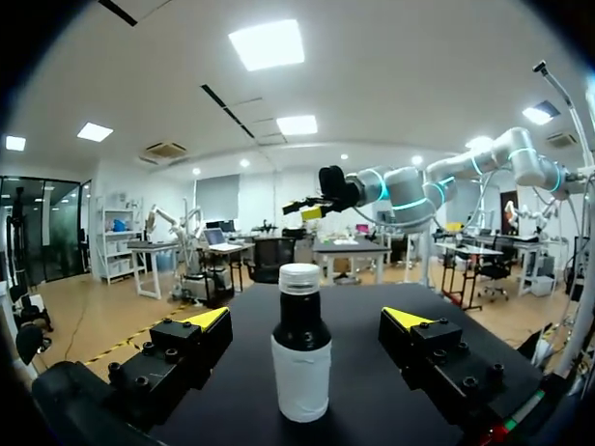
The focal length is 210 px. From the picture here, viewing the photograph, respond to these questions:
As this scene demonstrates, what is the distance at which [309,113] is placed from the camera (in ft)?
7.35

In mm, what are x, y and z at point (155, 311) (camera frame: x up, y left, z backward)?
(-1004, 1667, -1795)

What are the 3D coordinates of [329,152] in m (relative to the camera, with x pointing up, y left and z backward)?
(1.186, -0.533, -3.243)

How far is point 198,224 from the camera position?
2617 millimetres

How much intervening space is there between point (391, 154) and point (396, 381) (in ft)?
11.88

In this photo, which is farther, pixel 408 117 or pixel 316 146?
pixel 316 146

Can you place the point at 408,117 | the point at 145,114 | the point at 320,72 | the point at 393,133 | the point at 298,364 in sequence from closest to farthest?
the point at 298,364
the point at 320,72
the point at 145,114
the point at 408,117
the point at 393,133

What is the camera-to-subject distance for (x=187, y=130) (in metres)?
2.32

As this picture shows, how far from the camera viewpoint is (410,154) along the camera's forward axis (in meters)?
3.08

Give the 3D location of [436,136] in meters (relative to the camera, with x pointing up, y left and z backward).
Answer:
(1.373, -2.133, -2.439)

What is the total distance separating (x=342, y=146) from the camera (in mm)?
3003

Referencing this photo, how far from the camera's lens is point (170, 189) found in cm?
392.7

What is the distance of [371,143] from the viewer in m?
2.93

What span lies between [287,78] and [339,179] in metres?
1.70

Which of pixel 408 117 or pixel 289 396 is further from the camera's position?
pixel 408 117

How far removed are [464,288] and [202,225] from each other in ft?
11.33

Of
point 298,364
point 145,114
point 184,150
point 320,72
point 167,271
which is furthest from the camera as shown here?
point 167,271

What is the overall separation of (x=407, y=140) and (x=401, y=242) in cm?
229.4

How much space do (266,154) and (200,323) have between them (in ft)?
11.49

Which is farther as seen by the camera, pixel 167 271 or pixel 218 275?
pixel 167 271

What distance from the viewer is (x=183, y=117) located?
1.97 m

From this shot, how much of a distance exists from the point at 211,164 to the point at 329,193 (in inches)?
144.82

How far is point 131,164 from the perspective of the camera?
9.582ft
